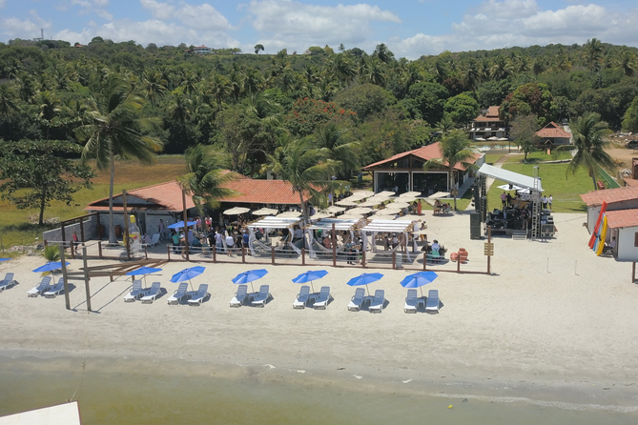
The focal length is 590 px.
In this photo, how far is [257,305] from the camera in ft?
67.8

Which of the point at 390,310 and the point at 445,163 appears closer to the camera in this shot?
the point at 390,310

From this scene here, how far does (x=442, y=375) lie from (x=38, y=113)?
7170 centimetres

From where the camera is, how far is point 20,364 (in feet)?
58.3

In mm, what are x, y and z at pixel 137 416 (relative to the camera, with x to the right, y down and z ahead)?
(-4625, 5219, 14952)

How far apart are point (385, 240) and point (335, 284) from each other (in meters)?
5.35

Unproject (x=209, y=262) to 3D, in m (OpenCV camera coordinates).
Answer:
(-4.95, 2.26, 26.49)

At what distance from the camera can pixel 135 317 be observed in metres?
20.4

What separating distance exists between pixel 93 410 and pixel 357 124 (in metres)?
44.7

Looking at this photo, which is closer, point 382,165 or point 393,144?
point 382,165

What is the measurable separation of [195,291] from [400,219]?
9.98 meters

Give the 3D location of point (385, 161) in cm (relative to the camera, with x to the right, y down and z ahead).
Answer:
(489, -375, 4336)

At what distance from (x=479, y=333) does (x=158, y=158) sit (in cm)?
6445

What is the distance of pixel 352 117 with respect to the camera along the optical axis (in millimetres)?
56856

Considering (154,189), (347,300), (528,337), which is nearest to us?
(528,337)

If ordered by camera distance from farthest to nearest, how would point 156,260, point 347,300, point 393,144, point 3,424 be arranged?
point 393,144
point 156,260
point 347,300
point 3,424

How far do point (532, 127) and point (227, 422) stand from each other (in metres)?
55.3

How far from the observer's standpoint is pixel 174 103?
75.9m

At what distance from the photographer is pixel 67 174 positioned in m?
57.9

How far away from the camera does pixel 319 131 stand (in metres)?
44.7

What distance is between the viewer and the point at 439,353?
55.8ft

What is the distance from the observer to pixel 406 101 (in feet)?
256

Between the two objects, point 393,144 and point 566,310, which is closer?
point 566,310
